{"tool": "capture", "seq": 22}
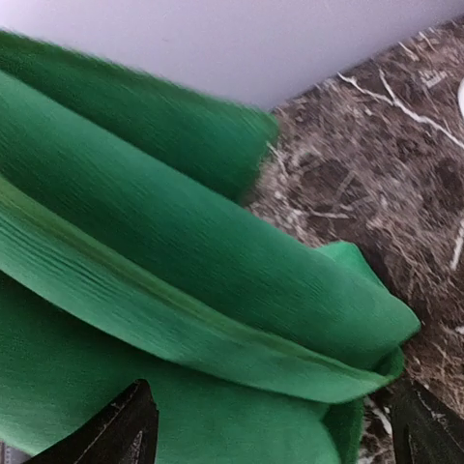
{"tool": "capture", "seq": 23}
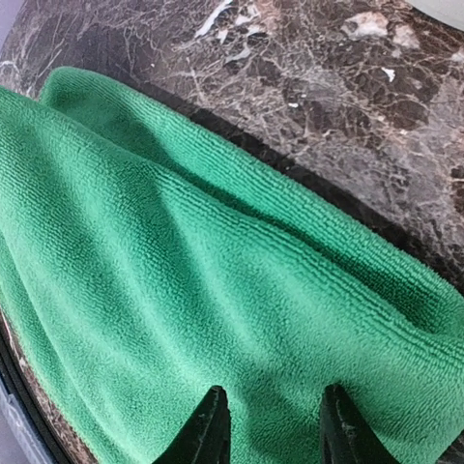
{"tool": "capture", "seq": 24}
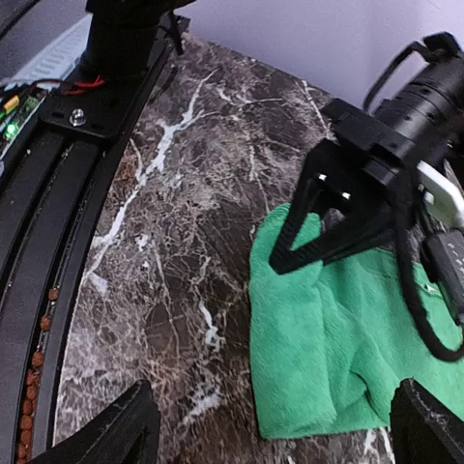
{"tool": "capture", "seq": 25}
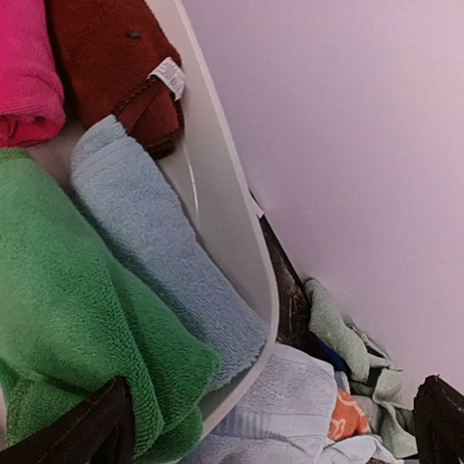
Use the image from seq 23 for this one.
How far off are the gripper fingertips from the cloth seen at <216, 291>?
1.5 in
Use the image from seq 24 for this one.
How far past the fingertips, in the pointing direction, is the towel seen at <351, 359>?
3.0 in
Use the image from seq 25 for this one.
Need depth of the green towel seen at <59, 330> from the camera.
3.6 in
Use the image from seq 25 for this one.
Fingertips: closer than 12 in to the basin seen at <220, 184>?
yes
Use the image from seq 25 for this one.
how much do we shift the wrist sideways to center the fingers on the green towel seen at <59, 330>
2.9 in left
